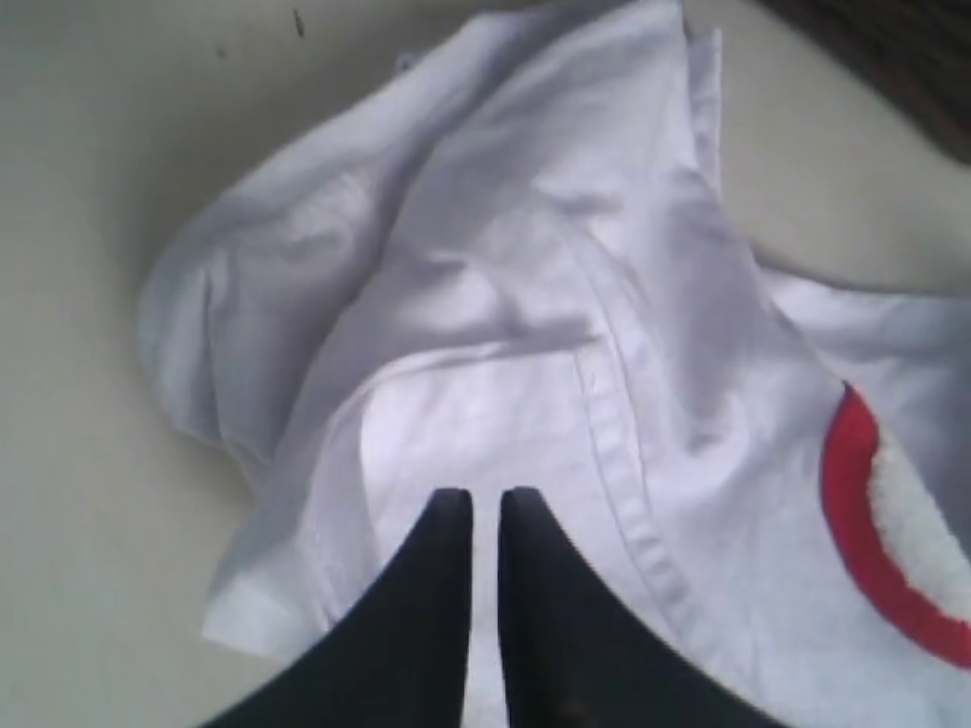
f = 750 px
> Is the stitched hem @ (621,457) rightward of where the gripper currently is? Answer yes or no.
yes
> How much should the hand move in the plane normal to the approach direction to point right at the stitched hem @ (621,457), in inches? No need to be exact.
2 inches right; 1 inch down
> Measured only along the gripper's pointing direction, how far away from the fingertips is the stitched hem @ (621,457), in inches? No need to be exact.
roughly 3 inches
